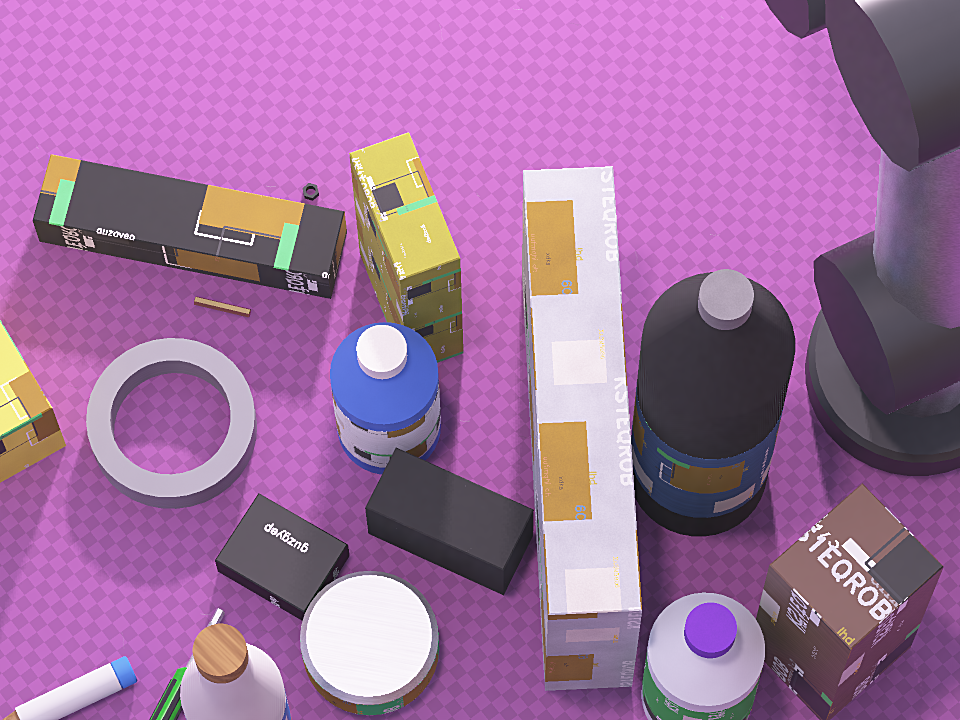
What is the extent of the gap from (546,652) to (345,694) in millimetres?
135

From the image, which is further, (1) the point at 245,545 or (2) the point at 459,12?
(2) the point at 459,12

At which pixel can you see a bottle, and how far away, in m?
(709, 401), 1.990 m

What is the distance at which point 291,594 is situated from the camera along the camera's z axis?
2178 millimetres

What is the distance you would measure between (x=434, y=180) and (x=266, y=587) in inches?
11.90

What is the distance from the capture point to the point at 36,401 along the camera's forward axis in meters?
2.171

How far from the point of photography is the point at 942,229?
1.964 metres

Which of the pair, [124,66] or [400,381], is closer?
[400,381]

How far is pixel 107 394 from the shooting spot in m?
2.226

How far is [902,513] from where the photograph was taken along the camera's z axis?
2.220m

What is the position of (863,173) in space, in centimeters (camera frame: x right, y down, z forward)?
(25.0, -12.2, 229.9)

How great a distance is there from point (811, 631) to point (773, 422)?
0.406 ft

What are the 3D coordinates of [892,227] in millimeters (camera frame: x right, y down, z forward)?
(234, -75, 1998)

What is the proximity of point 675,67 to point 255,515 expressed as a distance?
41.6 cm

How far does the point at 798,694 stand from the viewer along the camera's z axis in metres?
2.174

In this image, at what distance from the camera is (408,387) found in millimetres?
2128

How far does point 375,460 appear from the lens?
86.86 inches
